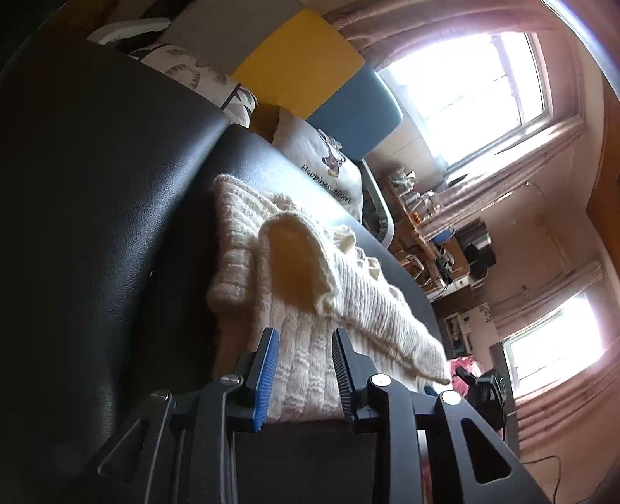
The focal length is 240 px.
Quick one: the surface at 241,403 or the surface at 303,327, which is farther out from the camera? The surface at 303,327
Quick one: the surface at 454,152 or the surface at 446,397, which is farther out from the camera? The surface at 454,152
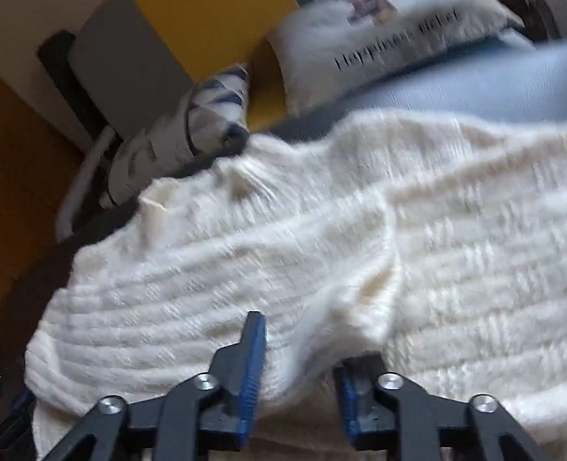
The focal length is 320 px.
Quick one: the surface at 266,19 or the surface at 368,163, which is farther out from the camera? The surface at 266,19
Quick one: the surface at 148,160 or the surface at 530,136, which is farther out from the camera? The surface at 148,160
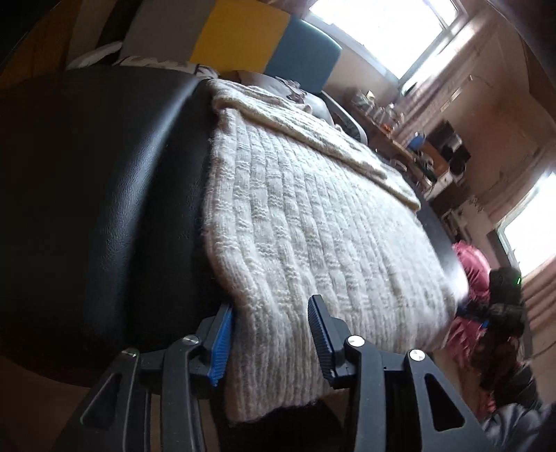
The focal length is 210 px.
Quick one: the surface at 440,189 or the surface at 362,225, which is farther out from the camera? The surface at 440,189
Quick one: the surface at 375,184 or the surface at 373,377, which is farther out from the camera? The surface at 375,184
